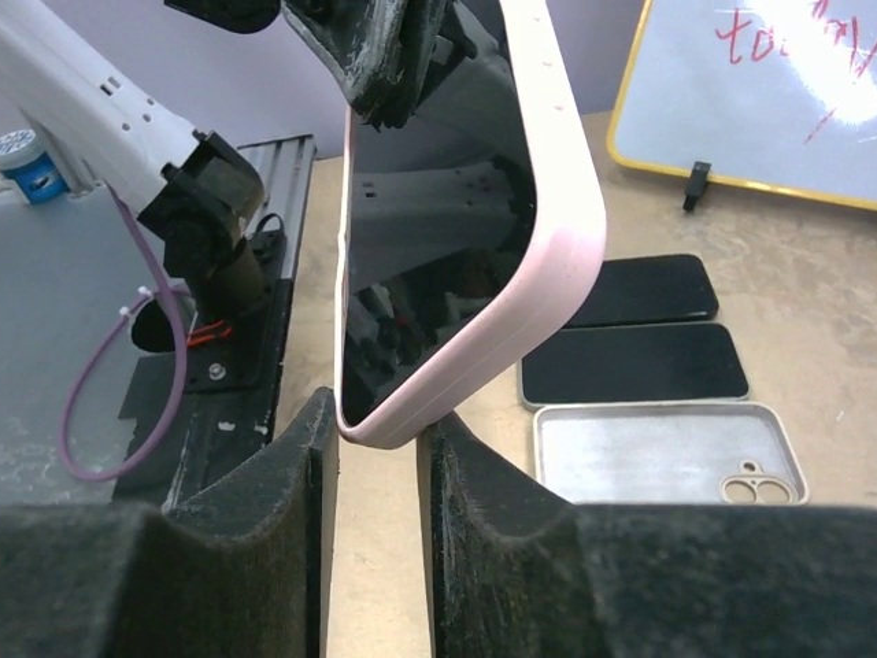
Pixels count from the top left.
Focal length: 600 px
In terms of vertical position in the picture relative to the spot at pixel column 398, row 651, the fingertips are further up.
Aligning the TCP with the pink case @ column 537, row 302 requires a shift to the right.
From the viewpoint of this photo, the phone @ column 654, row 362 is 0.413 m away.
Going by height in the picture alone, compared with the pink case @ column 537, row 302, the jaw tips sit lower.
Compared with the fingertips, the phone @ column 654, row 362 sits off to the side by 0.189 m right.
